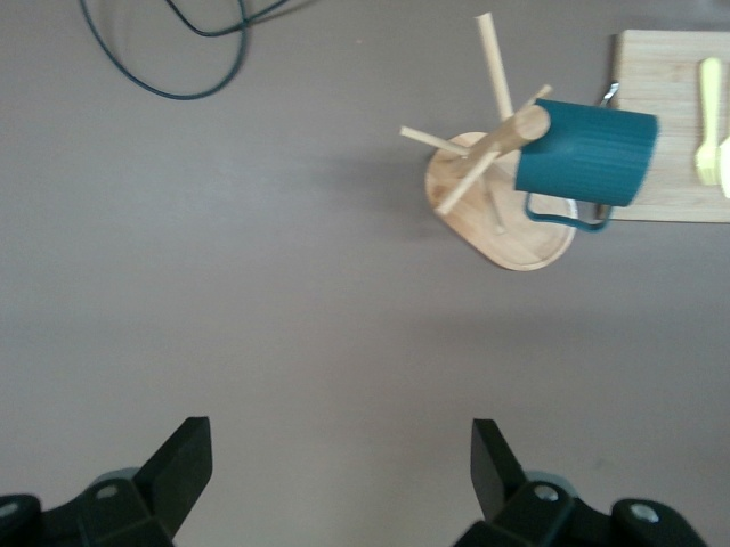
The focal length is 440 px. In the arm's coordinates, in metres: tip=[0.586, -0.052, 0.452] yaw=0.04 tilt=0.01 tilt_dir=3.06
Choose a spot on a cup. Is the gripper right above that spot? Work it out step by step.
Cup: at (585, 154)
Spot straight below the gripper: (364, 294)
Gap right in the picture ~ 0.183 m
Gap up in the picture ~ 0.141 m
Picture right, in the arm's axes = (cos(yaw), sin(yaw)) = (cos(0.04), sin(0.04)) = (0.999, 0.040)
Picture up, in the arm's axes = (-sin(yaw), cos(yaw)) = (-0.040, 0.999)
Move = gap right * picture right + gap up * picture up = 0.183 * (0.999, 0.040) + 0.141 * (-0.040, 0.999) = (0.177, 0.148) m
Target = tip + move = (0.586, -0.052) + (0.177, 0.148) = (0.763, 0.096) m
Length of the move = sqrt(0.177**2 + 0.148**2) = 0.231 m
Lined up (within 0.02 m)? 0.231 >= 0.02, so no
